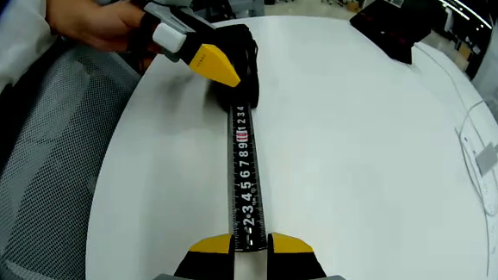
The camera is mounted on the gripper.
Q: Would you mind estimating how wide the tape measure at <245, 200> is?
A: Around 2.3 cm, I'd say.
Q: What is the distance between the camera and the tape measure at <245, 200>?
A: It's about 12.9 cm away.
